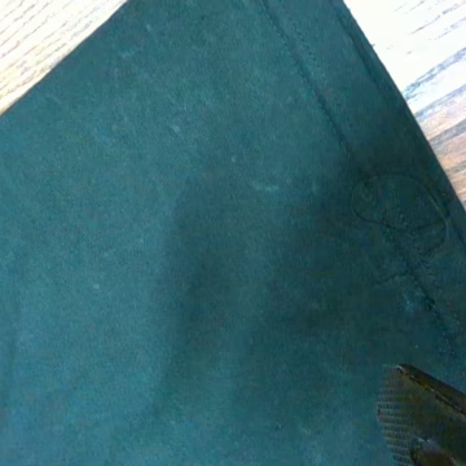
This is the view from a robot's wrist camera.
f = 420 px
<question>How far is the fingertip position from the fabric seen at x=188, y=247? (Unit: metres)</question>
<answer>0.089 m.</answer>
